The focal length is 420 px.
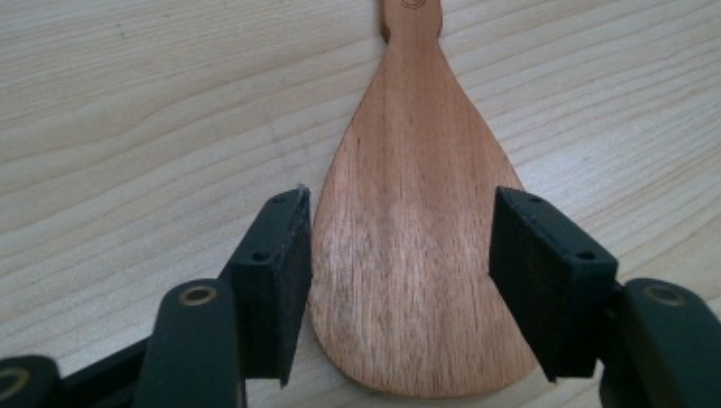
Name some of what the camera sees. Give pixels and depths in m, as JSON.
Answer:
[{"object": "wooden spatula", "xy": [416, 246], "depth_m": 0.130}]

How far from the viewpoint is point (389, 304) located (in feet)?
0.405

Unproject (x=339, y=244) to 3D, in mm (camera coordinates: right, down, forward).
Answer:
(-7, 12, 129)

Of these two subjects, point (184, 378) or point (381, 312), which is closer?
point (184, 378)

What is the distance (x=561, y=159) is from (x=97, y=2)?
0.196m

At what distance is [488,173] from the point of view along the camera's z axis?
0.142 meters

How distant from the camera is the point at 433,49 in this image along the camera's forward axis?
0.531ft

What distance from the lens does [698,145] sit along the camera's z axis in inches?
6.37

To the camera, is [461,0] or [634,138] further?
[461,0]

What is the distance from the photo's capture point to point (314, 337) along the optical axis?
0.126 metres

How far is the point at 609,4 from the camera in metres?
0.188

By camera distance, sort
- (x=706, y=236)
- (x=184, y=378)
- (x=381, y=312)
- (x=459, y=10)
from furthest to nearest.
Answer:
(x=459, y=10) → (x=706, y=236) → (x=381, y=312) → (x=184, y=378)

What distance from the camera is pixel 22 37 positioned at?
0.162 metres

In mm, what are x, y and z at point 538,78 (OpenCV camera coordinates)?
(72, -51, 170)

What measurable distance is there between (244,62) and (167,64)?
0.097 ft

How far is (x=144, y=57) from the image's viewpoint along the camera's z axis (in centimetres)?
16.2

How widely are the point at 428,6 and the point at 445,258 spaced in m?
0.105
